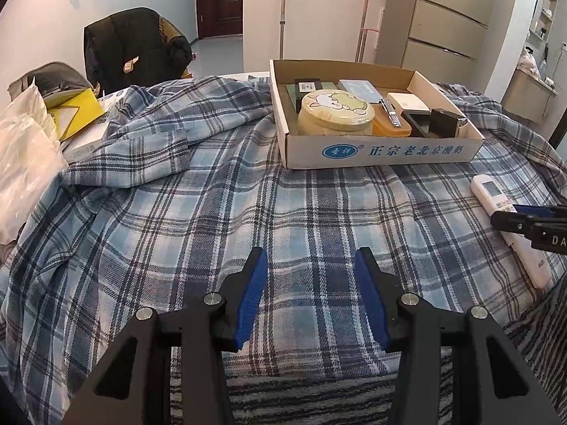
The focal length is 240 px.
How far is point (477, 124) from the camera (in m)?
0.32
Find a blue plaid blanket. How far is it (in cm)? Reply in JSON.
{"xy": [193, 208], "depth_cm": 17.7}
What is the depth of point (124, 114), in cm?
23.2
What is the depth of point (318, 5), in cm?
121.5
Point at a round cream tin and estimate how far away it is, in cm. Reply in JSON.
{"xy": [336, 112], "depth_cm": 19.7}
